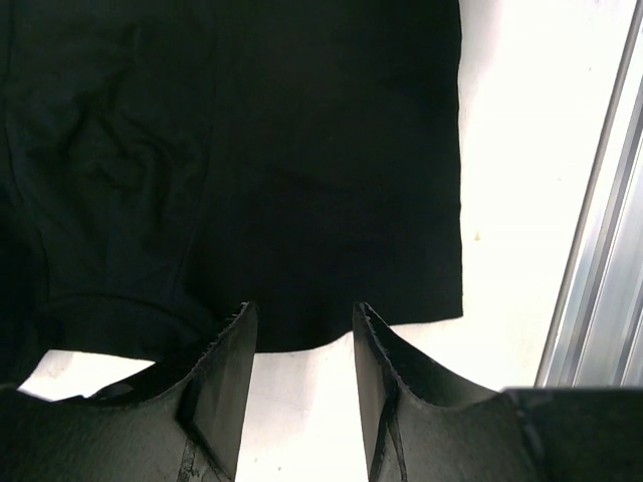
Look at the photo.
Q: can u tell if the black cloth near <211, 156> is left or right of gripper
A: Left
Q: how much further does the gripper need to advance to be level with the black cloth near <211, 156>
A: 7.4 cm
